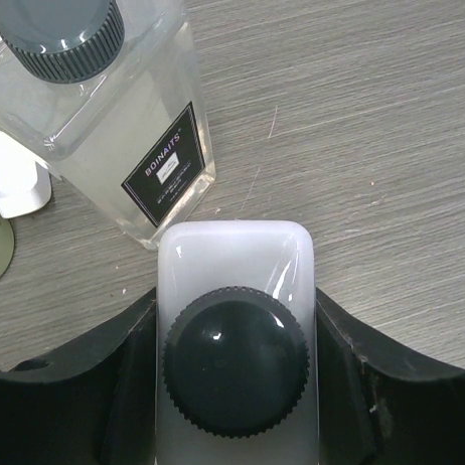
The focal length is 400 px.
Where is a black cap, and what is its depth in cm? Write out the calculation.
Pixel: (63, 40)
Edge pixels: (5, 41), (123, 41)
Size in the image = 123 - 5 = 118 px
Actual size ≈ 3.3 cm
Distance from the camera = focal length · actual size / size in the image = 400 · 3.3 / 118 = 11.2 cm
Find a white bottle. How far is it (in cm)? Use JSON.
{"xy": [91, 81], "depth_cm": 12.5}
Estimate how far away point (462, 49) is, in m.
0.32
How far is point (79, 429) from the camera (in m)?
0.07
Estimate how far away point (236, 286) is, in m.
0.12
